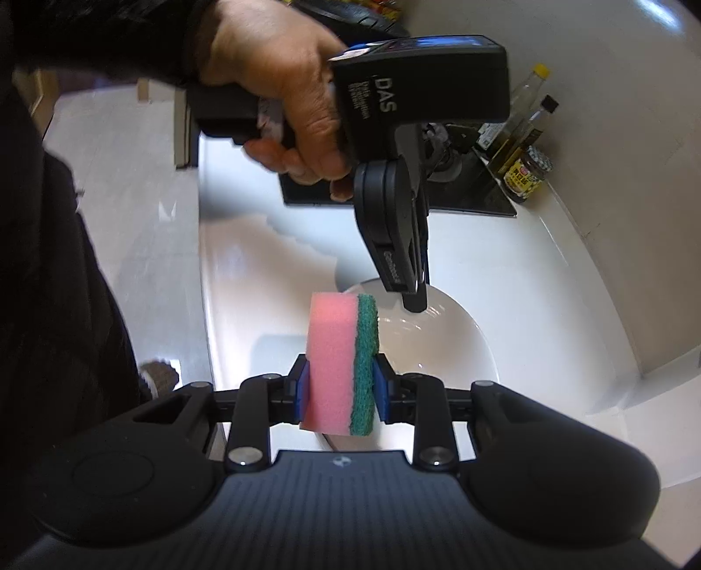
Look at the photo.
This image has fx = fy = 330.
- farther from viewpoint the spot at pixel 570,293 vs the spot at pixel 126,159: The spot at pixel 126,159
- the spot at pixel 104,128 range from camera: 132.8 centimetres
- the spot at pixel 415,14/the spot at pixel 485,138 closer to camera: The spot at pixel 485,138
- the spot at pixel 194,299 depth from viewpoint: 111.0 centimetres
- the spot at pixel 472,192 distance to camera: 50.1 centimetres
